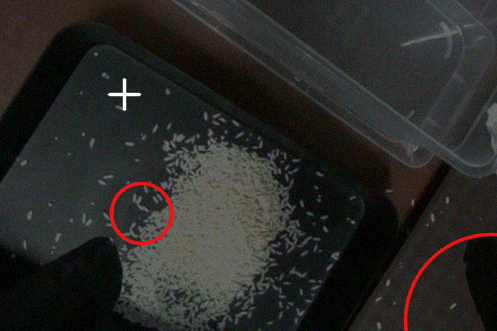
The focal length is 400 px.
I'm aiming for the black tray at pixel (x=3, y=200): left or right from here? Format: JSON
{"value": "left"}
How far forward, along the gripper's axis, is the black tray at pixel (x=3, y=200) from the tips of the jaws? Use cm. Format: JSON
{"value_cm": 14.6}
